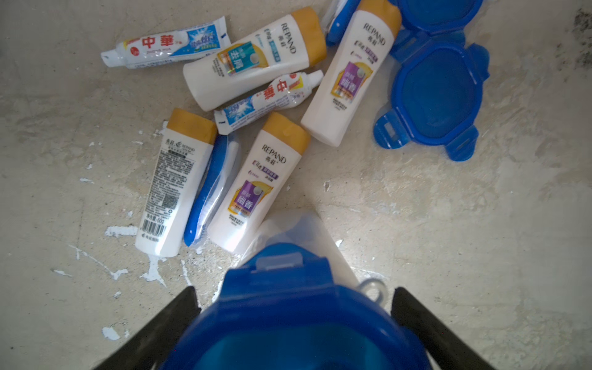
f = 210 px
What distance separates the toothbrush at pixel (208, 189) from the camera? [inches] 7.3 inches
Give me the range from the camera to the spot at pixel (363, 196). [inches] 8.1 inches
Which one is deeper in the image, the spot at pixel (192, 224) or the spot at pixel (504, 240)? The spot at pixel (504, 240)
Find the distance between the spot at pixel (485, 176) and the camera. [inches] 8.3 inches
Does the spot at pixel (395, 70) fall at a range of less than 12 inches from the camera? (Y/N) Y
